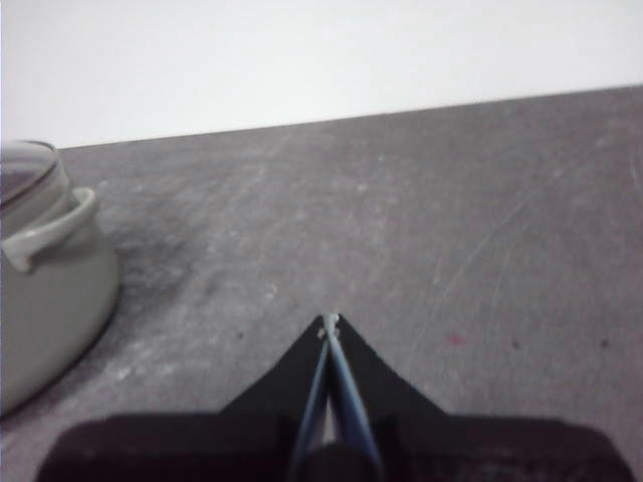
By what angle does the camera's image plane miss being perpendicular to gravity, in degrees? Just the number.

59

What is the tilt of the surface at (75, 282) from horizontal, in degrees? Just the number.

89

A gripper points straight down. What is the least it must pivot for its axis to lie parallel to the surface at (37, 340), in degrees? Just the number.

1

